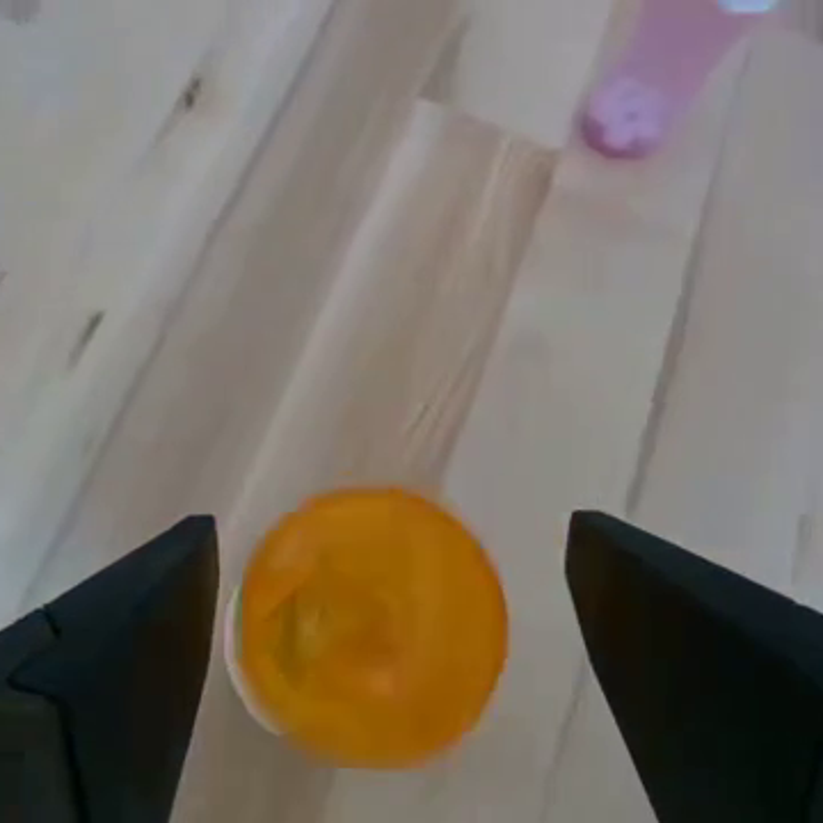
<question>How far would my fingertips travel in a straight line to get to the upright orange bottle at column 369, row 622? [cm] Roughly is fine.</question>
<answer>1 cm</answer>
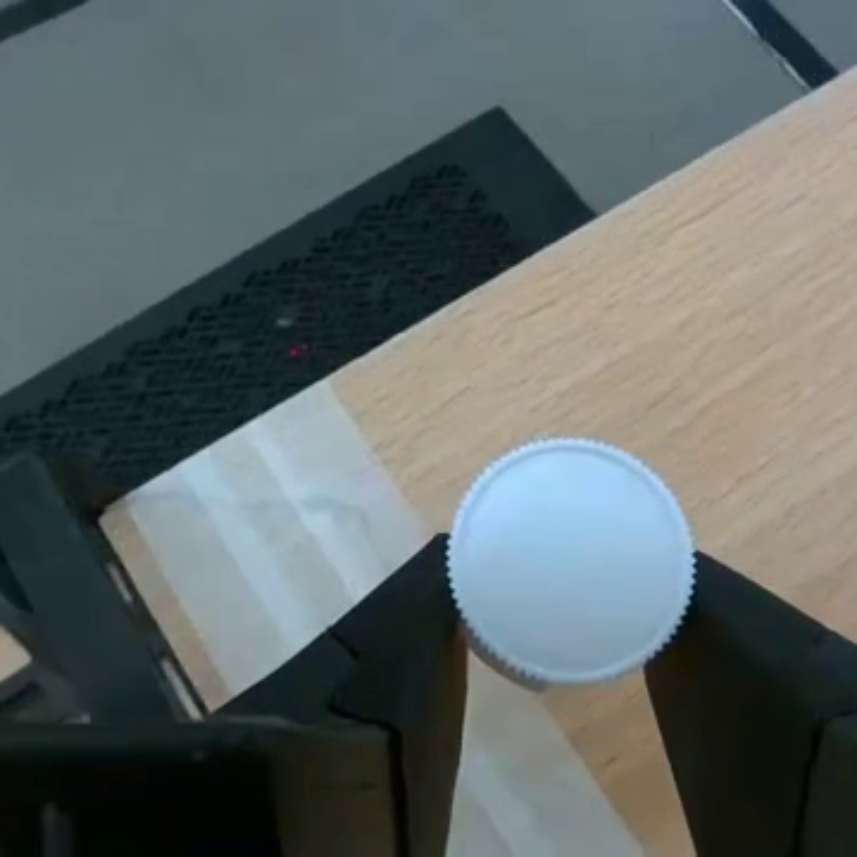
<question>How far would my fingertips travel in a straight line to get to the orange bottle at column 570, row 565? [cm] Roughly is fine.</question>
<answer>3 cm</answer>
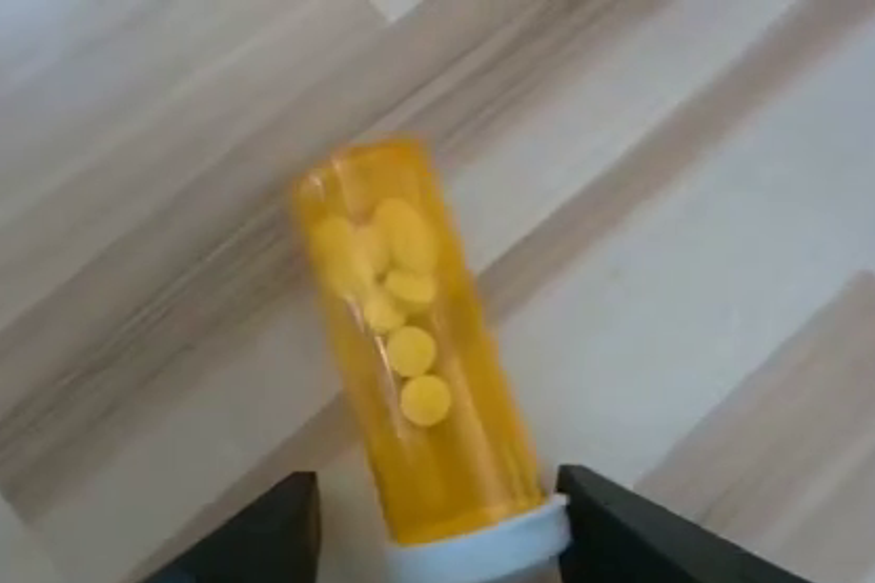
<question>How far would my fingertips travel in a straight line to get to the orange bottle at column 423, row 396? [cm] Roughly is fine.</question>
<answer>2 cm</answer>
